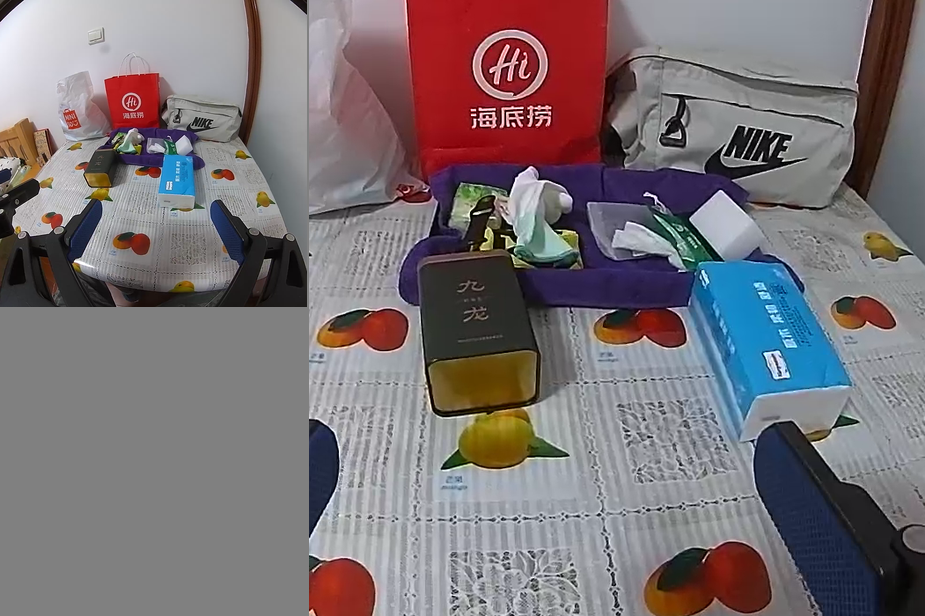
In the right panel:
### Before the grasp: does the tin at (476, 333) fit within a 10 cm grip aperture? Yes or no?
Yes.

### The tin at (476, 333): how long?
13.2 cm.

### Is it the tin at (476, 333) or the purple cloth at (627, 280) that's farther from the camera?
The purple cloth.

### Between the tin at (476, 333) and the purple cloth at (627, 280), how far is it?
16.5 cm.

